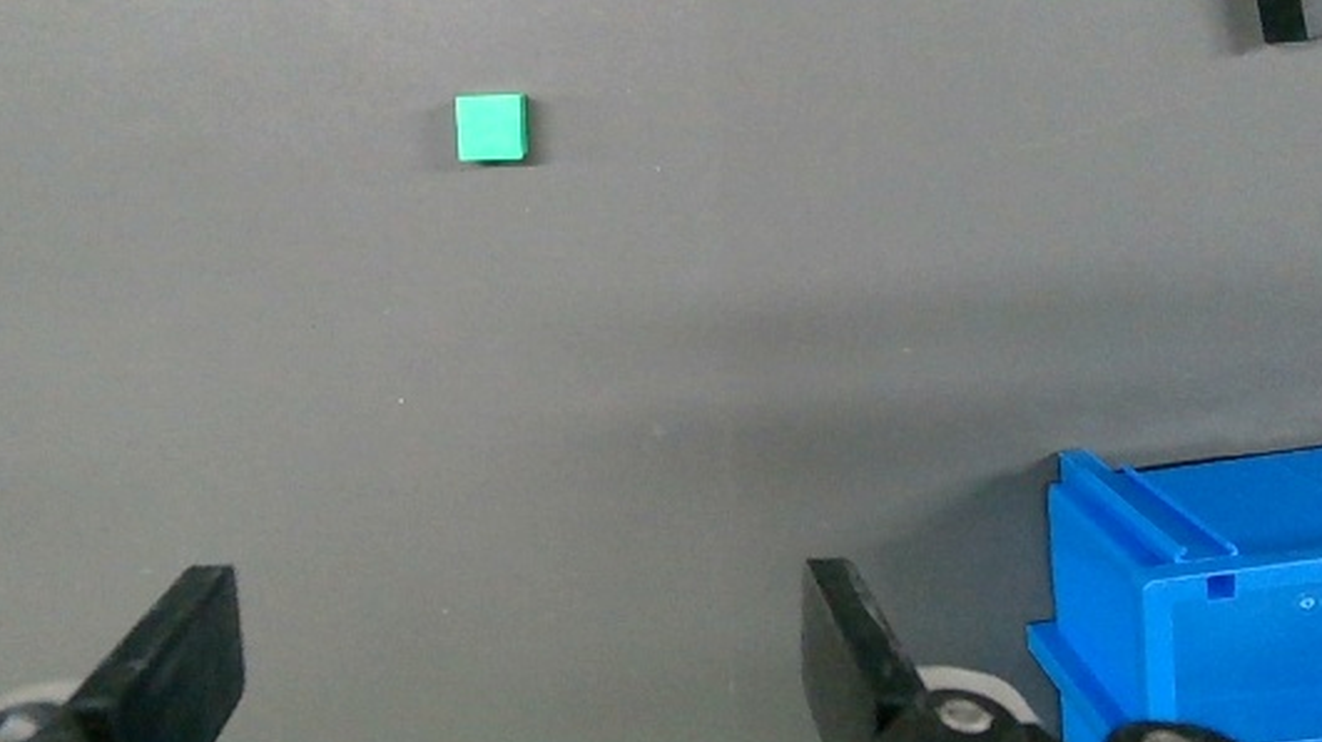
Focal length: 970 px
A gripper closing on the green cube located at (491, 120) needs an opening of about 3.8 cm.
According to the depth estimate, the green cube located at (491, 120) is 52.9 cm from the camera.
